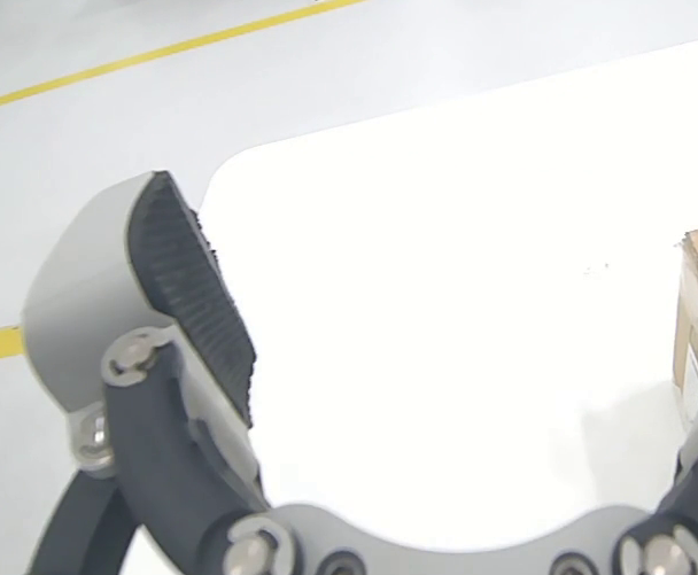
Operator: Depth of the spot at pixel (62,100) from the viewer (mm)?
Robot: Approx. 2510 millimeters.
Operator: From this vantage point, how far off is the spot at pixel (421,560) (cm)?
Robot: Approx. 7 centimeters.
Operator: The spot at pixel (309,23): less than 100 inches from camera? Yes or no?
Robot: Yes.
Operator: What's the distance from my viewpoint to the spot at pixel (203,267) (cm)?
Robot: Approx. 12 centimeters.
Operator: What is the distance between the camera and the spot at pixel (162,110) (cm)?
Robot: Approx. 216 centimeters.
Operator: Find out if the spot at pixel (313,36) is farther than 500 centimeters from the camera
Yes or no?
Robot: No.
